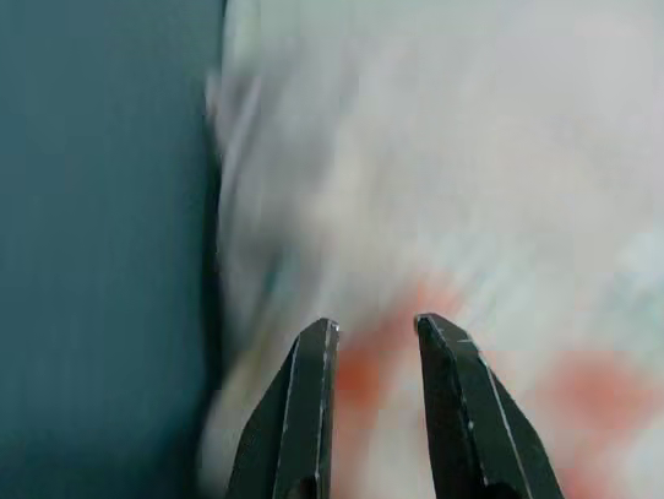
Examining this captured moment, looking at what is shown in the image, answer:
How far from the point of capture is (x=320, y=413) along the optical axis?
0.256 ft

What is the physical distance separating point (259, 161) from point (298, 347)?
0.758 ft

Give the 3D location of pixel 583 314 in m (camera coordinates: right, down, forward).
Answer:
(0.105, 0.027, 0.205)

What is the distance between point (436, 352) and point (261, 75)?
1.072ft

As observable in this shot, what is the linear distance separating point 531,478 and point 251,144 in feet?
0.95

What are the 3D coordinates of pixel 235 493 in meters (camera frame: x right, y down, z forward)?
(-0.013, 0.033, 0.067)

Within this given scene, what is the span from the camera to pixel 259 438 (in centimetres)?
7.5

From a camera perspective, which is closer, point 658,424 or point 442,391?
point 442,391

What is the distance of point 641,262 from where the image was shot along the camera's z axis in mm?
218

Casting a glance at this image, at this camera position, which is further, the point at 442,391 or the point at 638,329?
the point at 638,329

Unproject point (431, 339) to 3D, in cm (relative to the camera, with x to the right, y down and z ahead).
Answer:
(2.0, 1.8, 9.9)

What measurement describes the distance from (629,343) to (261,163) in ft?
0.70

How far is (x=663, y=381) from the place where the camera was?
190 mm

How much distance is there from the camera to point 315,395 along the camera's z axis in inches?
3.19

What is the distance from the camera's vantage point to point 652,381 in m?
0.19

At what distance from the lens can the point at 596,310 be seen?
0.677 feet

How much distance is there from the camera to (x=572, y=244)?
22.2cm

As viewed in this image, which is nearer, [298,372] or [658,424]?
[298,372]

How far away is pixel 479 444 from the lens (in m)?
0.07
